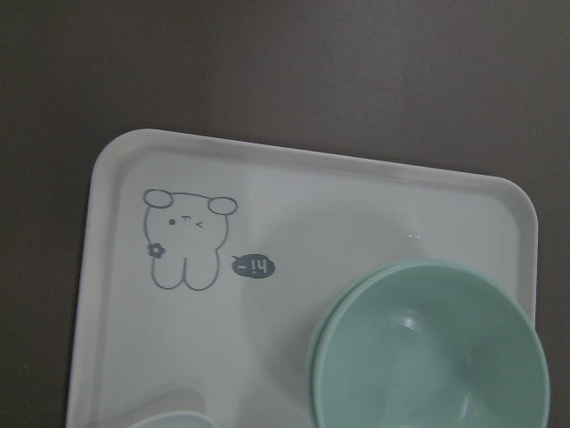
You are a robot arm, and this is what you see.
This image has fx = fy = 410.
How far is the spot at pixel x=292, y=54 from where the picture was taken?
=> 29.0 centimetres
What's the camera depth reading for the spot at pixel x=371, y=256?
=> 28.8 centimetres
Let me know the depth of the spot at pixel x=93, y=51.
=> 26.8 centimetres
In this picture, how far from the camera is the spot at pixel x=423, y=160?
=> 30.2 centimetres
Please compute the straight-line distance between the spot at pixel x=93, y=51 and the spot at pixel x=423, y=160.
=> 23.7 centimetres
